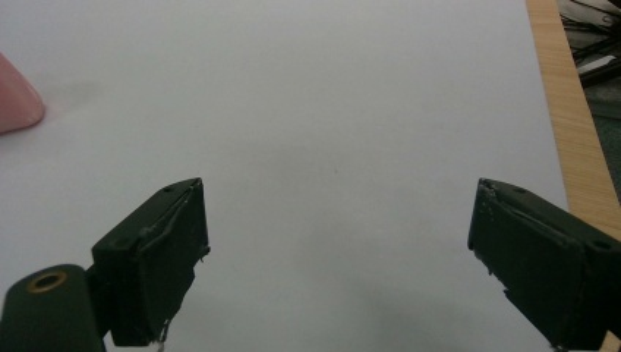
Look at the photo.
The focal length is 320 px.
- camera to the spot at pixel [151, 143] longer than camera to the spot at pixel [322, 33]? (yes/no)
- No
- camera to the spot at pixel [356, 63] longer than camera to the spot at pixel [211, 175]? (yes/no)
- Yes
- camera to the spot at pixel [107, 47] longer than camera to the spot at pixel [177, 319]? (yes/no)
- Yes
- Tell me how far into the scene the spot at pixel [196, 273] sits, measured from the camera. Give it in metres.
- Roughly 0.143 meters.
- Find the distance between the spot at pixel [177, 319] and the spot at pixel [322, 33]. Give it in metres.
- 0.225 meters or so.
